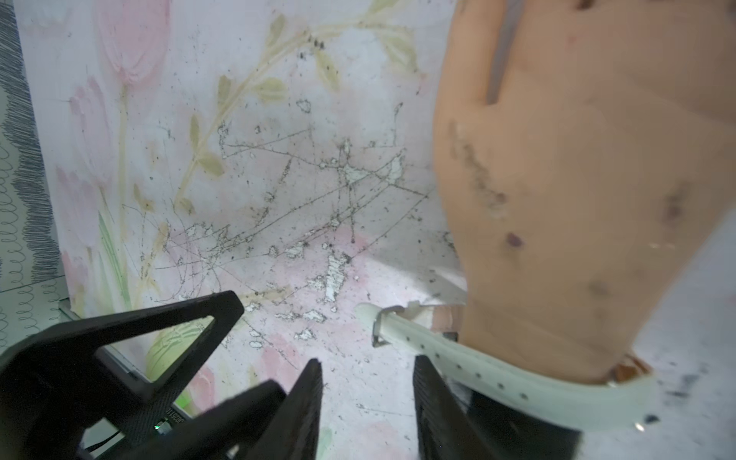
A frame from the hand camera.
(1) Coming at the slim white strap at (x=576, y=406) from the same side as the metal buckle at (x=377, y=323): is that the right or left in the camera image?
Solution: Left.
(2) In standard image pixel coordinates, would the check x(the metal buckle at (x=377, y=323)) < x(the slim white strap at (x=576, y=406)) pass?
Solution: Yes.
